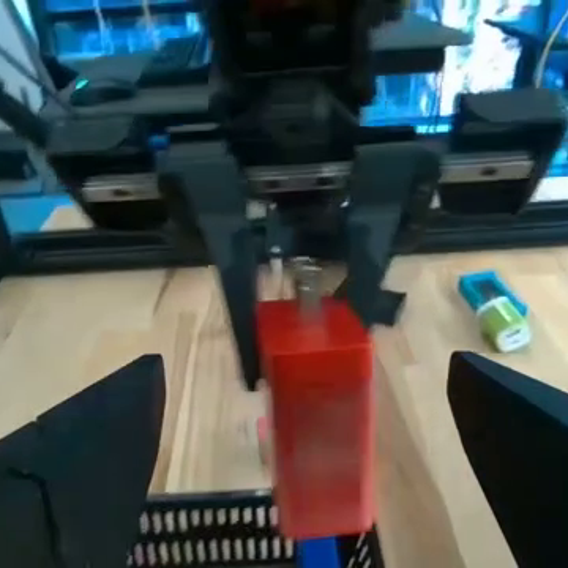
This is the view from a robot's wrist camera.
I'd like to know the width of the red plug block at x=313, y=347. 26 mm
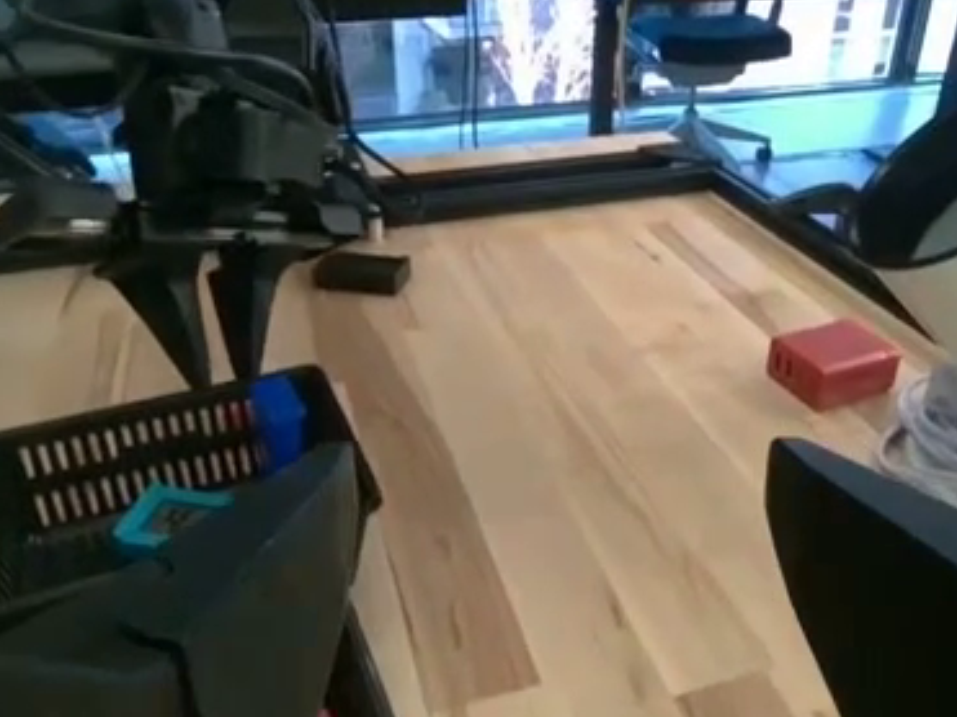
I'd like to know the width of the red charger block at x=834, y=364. 64 mm
